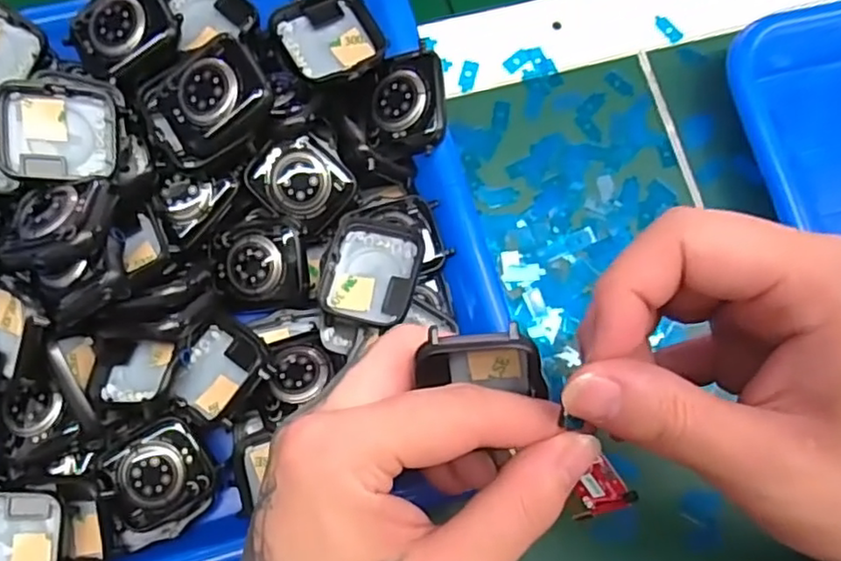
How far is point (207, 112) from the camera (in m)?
0.24
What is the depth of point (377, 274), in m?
0.26
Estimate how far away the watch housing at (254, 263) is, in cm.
26.8
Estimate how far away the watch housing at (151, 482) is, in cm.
24.7
